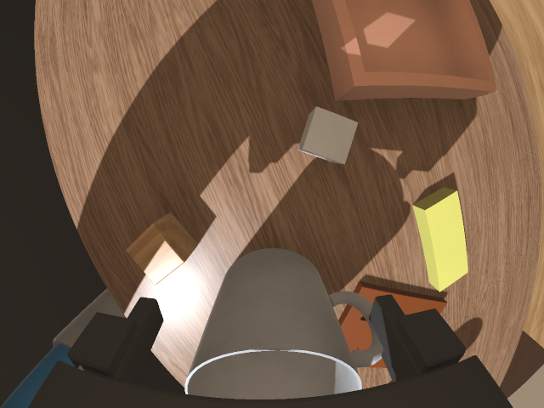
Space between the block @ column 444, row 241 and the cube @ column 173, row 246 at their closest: 17.8 centimetres
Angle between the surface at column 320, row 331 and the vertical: 0 deg
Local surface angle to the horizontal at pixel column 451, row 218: 0 deg
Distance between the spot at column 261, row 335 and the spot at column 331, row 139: 11.5 centimetres
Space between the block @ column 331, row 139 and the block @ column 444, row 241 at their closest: 7.9 centimetres
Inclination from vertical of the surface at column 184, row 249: 0 deg
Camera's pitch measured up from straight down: 12 deg
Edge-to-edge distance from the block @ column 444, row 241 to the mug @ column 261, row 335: 7.3 centimetres
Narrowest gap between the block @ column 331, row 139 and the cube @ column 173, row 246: 10.5 centimetres
